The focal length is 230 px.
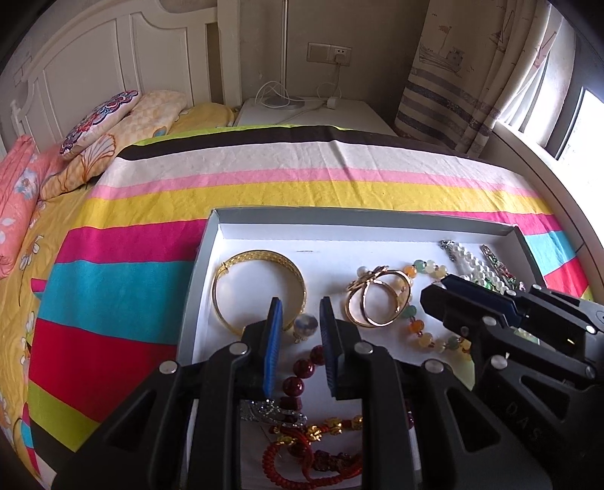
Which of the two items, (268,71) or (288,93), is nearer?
(268,71)

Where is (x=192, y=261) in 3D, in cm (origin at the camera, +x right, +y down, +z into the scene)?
(-8.1, 1.0, 16.0)

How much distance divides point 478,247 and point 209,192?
0.874 feet

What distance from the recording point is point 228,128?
0.957 ft

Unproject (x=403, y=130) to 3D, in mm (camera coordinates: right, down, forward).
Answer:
(341, -392, 651)

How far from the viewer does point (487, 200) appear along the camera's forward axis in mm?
237

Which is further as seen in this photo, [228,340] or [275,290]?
[275,290]

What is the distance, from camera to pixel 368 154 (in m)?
0.264

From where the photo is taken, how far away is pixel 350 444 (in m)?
0.090

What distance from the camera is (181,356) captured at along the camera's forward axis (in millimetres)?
92

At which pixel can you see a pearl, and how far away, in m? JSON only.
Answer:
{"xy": [305, 324], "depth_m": 0.124}

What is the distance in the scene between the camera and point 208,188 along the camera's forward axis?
0.689 ft

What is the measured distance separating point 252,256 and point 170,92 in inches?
35.99

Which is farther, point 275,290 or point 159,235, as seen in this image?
point 159,235

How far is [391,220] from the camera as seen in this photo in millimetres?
163

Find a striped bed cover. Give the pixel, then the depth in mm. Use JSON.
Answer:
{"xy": [264, 189], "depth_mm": 212}

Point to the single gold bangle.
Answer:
(264,258)

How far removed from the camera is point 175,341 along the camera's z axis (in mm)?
123

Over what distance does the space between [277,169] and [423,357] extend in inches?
8.43

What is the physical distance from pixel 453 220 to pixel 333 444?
183 mm
